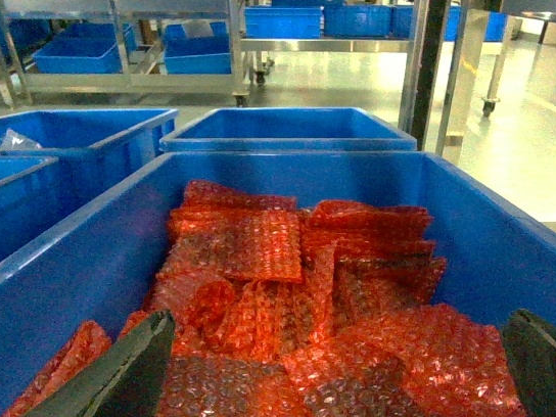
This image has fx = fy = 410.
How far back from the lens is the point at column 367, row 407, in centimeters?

22.5 centimeters

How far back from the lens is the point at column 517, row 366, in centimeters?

9.1 centimeters

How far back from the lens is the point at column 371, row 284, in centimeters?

40.7 centimeters

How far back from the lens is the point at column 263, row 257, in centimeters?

39.9 centimeters

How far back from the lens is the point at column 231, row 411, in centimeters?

22.2 centimeters

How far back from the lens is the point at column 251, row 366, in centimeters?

26.3 centimeters

